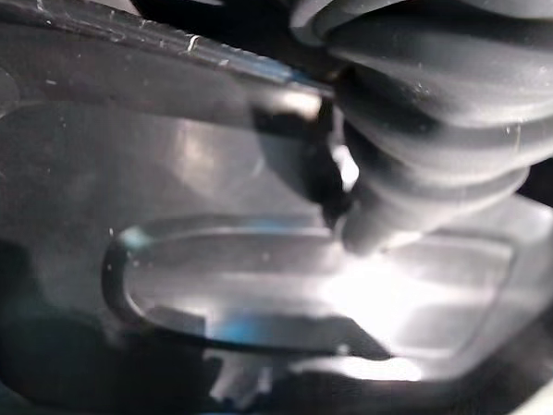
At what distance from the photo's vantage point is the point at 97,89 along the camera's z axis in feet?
0.256

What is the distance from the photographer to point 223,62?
71 mm

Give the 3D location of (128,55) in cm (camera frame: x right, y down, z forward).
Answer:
(-3.8, -3.9, 7.3)

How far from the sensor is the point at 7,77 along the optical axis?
0.242 feet

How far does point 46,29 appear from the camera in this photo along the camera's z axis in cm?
6.6

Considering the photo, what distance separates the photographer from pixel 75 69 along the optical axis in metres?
0.074

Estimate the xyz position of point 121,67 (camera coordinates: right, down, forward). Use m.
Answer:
(-0.041, -0.037, 0.075)

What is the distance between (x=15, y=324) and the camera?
3.90 inches

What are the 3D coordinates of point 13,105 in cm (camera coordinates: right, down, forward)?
(-7.4, -2.9, 7.9)

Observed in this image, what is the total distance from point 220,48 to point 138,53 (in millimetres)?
22

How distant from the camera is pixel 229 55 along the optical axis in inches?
2.74

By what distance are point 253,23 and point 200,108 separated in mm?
29

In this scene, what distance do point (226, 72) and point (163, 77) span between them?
17 mm

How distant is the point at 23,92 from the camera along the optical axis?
7.8cm

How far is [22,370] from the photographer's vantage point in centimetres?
10.4

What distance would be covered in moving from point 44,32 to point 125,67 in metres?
0.017

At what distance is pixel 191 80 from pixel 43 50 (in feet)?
0.115

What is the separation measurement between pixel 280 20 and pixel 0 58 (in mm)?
70
